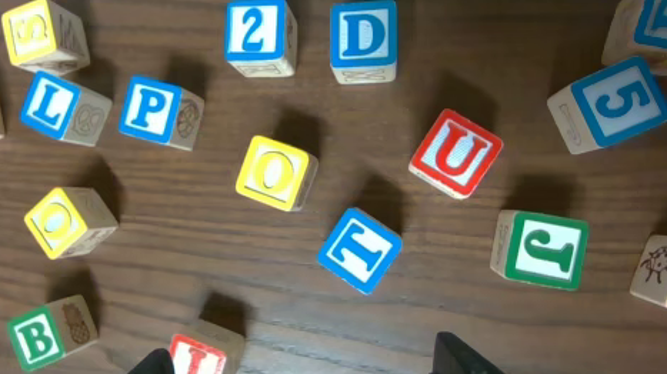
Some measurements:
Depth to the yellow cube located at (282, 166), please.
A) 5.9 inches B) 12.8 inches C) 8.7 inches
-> C
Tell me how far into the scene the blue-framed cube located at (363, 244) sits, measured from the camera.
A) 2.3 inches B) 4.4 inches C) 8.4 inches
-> C
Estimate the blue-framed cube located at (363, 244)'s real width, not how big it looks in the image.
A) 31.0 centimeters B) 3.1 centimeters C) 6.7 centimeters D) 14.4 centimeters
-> B
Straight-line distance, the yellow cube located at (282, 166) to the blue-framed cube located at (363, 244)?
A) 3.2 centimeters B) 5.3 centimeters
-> B
